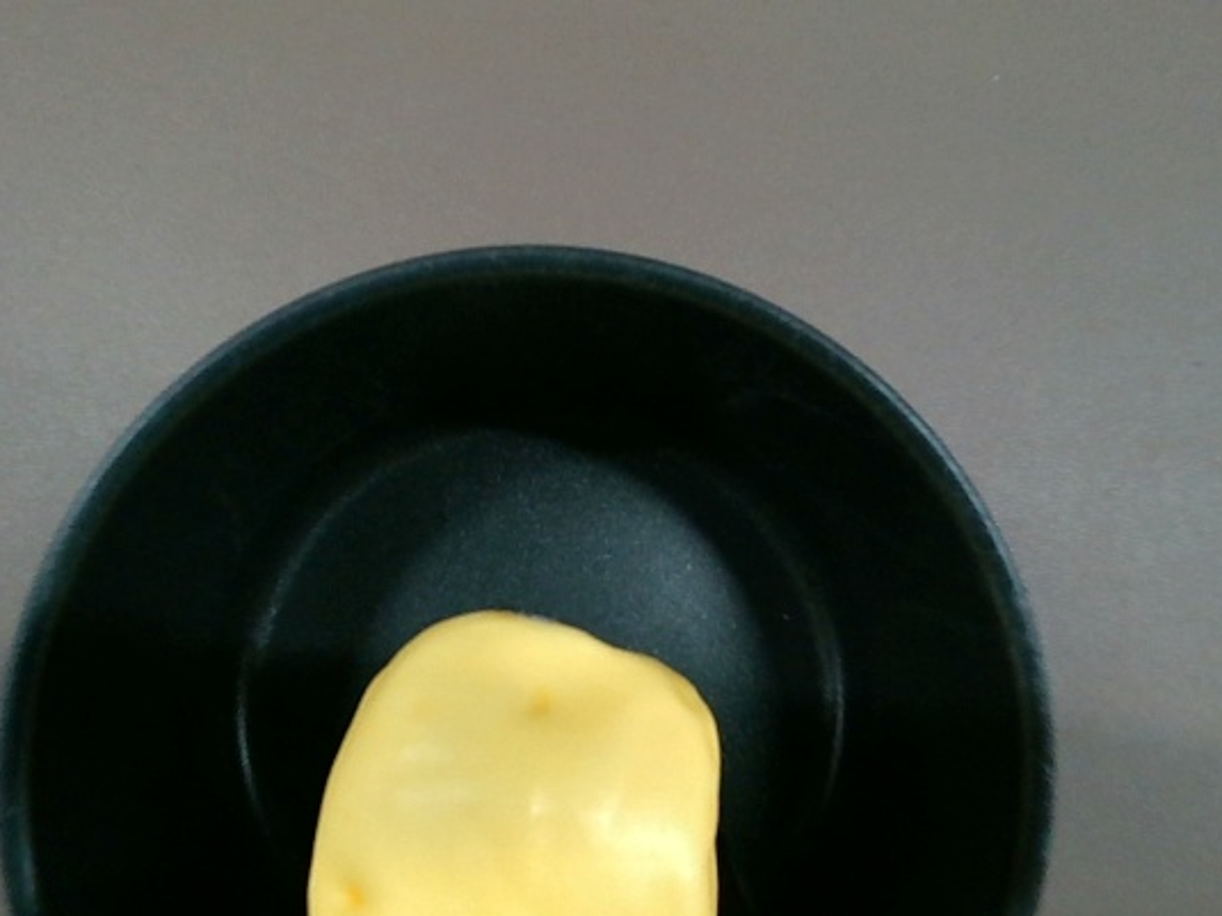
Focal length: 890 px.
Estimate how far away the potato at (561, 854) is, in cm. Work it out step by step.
True size ≈ 5.1 cm
Edges: (314, 854), (713, 854)
Size in the image = 713 - 314 = 399 px
Depth = focal length · true size / size in the image = 890 · 5.1 / 399 = 11.4 cm
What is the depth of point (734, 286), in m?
0.232
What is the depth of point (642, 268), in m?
0.144
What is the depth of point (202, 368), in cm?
14.5
